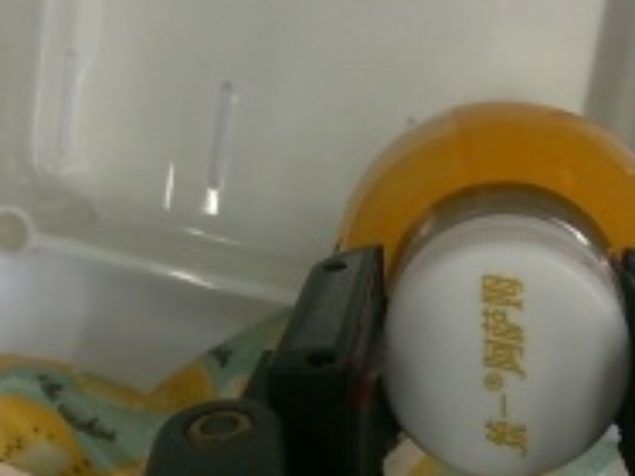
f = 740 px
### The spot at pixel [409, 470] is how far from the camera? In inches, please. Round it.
8 in

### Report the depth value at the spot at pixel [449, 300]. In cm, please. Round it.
9 cm

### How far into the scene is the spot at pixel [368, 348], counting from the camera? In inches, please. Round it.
3 in

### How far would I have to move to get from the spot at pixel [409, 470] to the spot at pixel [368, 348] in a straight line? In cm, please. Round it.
13 cm

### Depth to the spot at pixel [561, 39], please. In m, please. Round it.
0.23 m

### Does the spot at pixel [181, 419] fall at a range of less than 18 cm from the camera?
Yes

